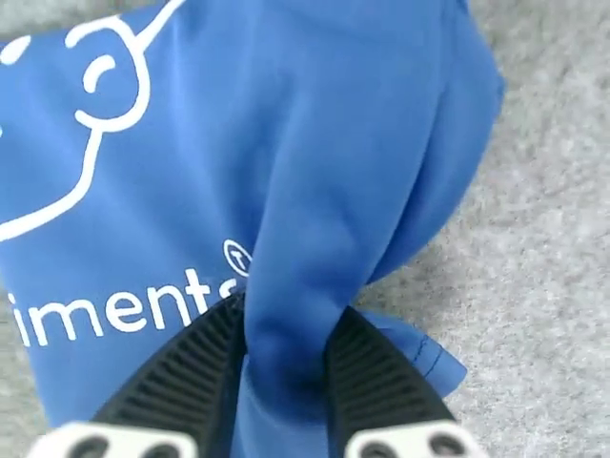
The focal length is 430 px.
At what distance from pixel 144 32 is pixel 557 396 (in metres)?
0.21

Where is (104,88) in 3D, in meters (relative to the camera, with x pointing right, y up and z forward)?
(-0.059, 0.039, 0.120)

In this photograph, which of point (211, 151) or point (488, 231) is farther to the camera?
point (488, 231)

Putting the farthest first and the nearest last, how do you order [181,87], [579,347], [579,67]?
[579,347]
[579,67]
[181,87]

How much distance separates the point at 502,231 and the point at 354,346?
0.289ft

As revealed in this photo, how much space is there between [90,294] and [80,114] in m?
0.05

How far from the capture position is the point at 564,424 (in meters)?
0.19

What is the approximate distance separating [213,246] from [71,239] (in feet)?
0.13

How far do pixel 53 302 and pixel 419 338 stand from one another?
115mm

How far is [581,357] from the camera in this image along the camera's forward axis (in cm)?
17.9

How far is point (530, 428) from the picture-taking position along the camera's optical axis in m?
0.19

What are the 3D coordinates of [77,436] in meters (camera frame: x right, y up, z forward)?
(-0.039, -0.034, 0.071)

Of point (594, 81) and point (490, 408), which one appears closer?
point (594, 81)

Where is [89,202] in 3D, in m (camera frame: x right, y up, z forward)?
(-0.064, 0.008, 0.123)

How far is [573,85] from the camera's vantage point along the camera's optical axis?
0.15 meters

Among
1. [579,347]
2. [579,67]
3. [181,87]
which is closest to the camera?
[181,87]

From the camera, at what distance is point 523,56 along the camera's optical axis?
0.485 ft

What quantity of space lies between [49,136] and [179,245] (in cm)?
4.6

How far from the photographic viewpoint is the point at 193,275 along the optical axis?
5.04 inches

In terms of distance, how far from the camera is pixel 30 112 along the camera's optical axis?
119 millimetres

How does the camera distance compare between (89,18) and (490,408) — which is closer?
(89,18)

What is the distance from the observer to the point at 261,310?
111 mm

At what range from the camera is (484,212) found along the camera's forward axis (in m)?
0.16
